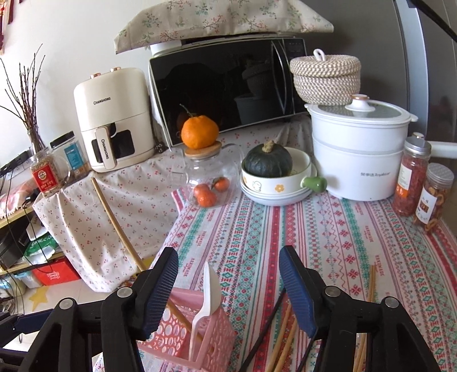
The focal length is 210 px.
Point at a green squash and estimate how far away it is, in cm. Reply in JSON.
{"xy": [268, 163], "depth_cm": 41.0}
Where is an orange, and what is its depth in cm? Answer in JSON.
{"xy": [200, 132], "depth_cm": 42.7}
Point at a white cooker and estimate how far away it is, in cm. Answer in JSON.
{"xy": [360, 154], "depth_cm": 32.7}
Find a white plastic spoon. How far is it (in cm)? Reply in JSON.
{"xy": [210, 298], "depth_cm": 14.9}
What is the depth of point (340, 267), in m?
0.28
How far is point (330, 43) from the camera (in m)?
0.58
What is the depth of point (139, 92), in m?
0.54
